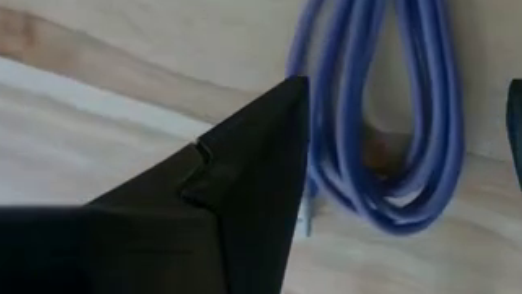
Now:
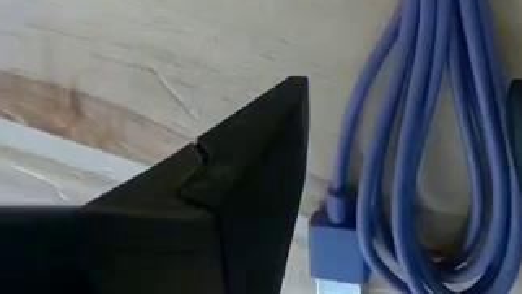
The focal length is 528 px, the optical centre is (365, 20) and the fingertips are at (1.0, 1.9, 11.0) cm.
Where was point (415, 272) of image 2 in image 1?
[359, 190]
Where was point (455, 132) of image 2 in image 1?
[399, 55]
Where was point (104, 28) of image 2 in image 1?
out of view
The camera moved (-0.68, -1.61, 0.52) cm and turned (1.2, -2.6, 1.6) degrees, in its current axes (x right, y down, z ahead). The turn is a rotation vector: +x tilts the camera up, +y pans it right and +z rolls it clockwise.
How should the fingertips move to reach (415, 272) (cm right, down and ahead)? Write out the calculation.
Same point in image 1: (359, 190)
Lens distortion: small
With the camera's turn undone = (359, 190) rotated by (-1.2, 2.6, -1.6) degrees = (388, 202)
Shift in y = 202 - 272 = -70 px
Pixels from centre = 202 - 20 = 182 px
Depth = (focal length · move down - pixels from centre · move ahead) / shift = (528 · (-1.61) - 182 · 0.52) / (-70) = (-850.08 - 94.64) / (-70) = -944.72 / (-70) = 13.5 cm
Right of the camera = (x - centre x) · depth / focal length = (415 - 365) · 13.5 / 528 = 1.3 cm
Down from the camera = (y - centre y) · depth / focal length = (272 - 20) · 13.5 / 528 = 6.4 cm
From the fingertips = (right, down, depth) - fingertips = (1.3, 6.4, 13.5) - (1.0, 1.9, 11.0) = (0.3, 4.5, 2.5) cm
Between the fingers? no
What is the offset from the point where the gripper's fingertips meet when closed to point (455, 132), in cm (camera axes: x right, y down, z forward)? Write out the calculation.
Same point in image 1: (399, 55)
Lens distortion: small
With the camera's turn undone = (399, 55) rotated by (-1.2, 2.6, -1.6) degrees = (424, 65)
Shift in y = 65 - 132 = -67 px
Pixels from centre = 65 - 20 = 45 px
Depth = (focal length · move down - pixels from centre · move ahead) / shift = (528 · (-1.61) - 45 · 0.52) / (-67) = (-850.08 - 23.4) / (-67) = -873.48 / (-67) = 13.0 cm
Right of the camera = (x - centre x) · depth / focal length = (455 - 365) · 13.0 / 528 = 2.2 cm
Down from the camera = (y - centre y) · depth / focal length = (132 - 20) · 13.0 / 528 = 2.8 cm
From the fingertips = (right, down, depth) - fingertips = (2.2, 2.8, 13.0) - (1.0, 1.9, 11.0) = (1.2, 0.9, 2.0) cm
Between the fingers? no
